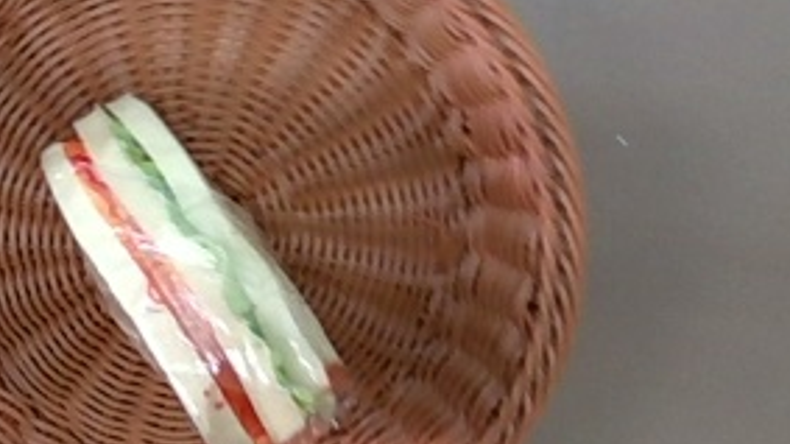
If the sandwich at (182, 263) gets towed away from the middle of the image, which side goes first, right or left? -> left
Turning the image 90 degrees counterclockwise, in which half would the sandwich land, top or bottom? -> bottom
